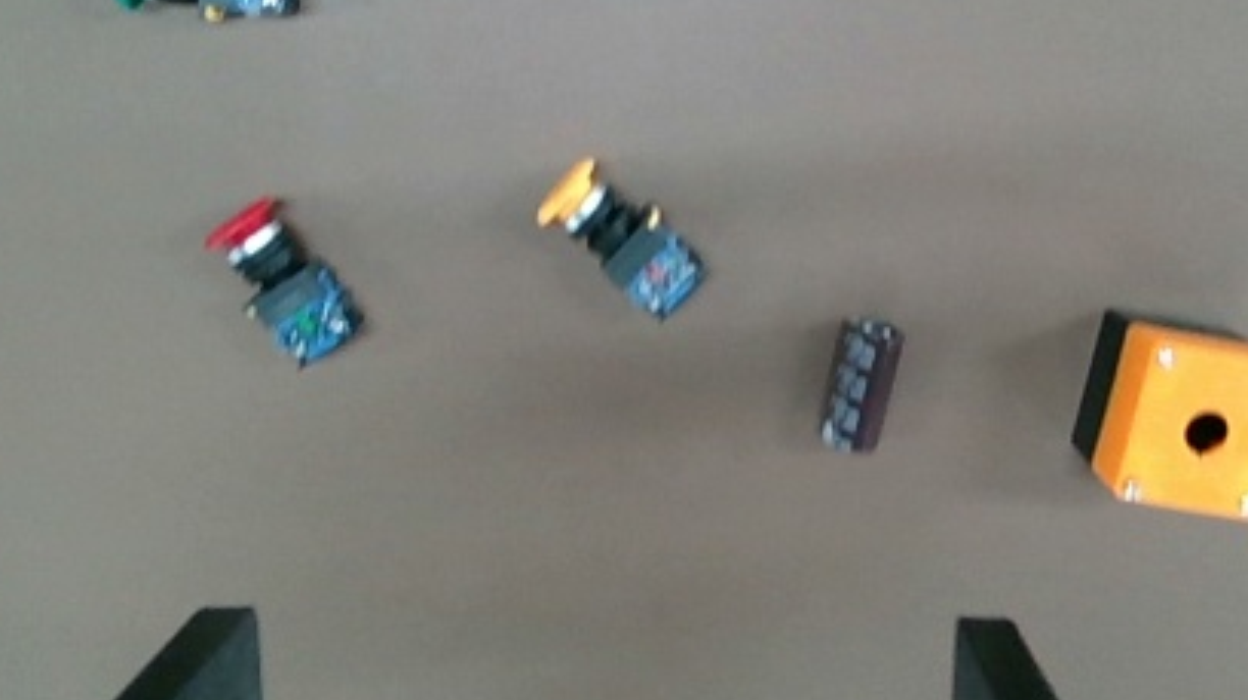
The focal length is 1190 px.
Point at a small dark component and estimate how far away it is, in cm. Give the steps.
Location: (867, 346)
Endpoints: (845, 450), (874, 319)
Span in the image = sqrt((874 - 845)**2 + (450 - 319)**2) = 134 px
Physical span ~ 6.7 cm
Depth = focal length * physical span / span in the image = 1190 * 6.7 / 134 = 59.5 cm
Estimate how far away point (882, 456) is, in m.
0.61
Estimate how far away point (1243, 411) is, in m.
0.55
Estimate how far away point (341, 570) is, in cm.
61.6
